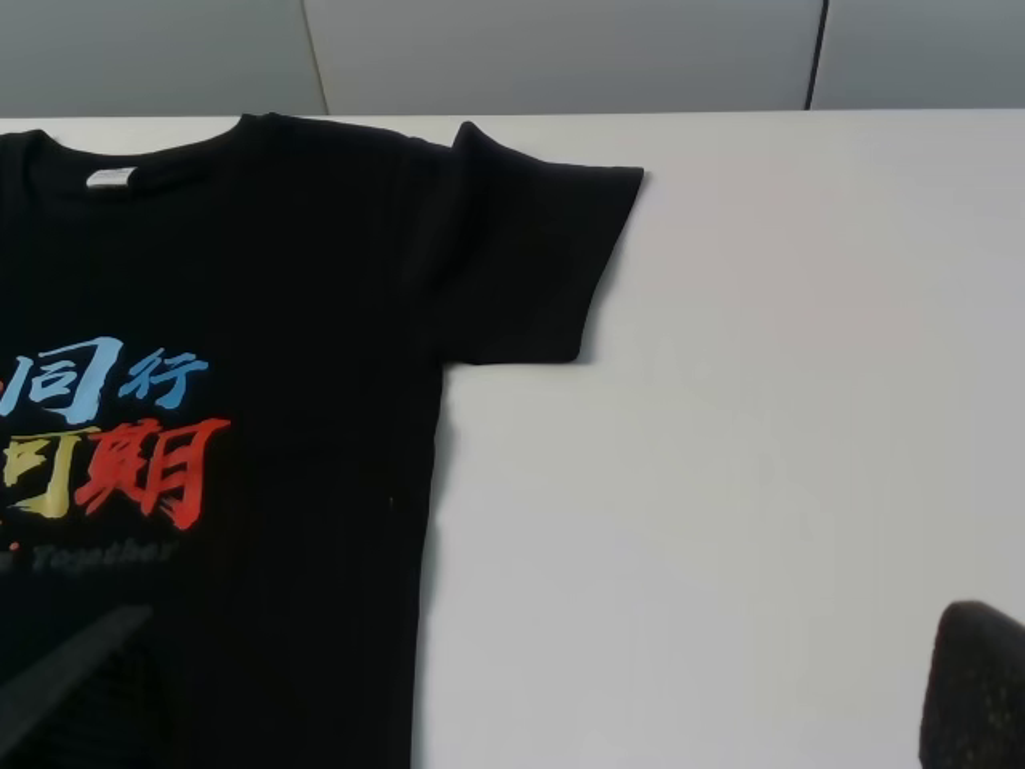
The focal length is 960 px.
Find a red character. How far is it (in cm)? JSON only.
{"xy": [176, 463], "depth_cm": 47.1}
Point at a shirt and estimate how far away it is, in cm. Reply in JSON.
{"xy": [241, 311], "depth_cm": 54.4}
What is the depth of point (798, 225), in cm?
56.5
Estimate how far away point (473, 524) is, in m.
0.441
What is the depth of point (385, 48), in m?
0.744
